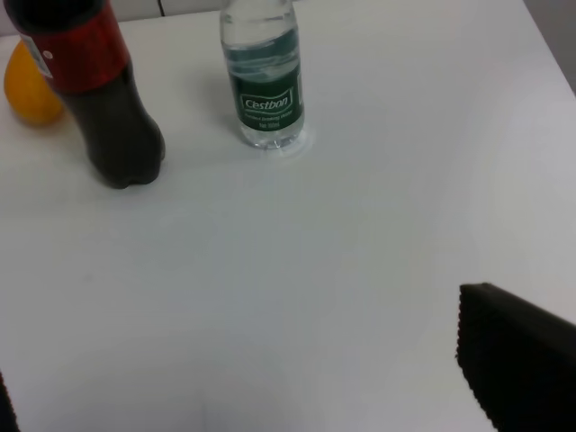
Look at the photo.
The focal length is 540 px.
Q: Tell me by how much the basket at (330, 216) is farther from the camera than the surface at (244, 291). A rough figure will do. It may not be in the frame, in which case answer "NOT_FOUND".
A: NOT_FOUND
Q: what is distance between the surface at (346, 375) and the surface at (170, 360)
A rough figure will do.
A: 11 cm
Q: Where in the image can you see the cola bottle? It may not be in the frame, in which case answer "NOT_FOUND".
A: (94, 90)
